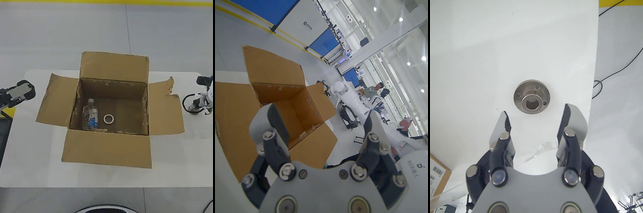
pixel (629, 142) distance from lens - 1164 millimeters
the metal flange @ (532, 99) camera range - 139 millimeters
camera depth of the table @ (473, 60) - 118 millimeters
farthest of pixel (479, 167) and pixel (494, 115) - Pixel (494, 115)
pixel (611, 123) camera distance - 998 millimeters
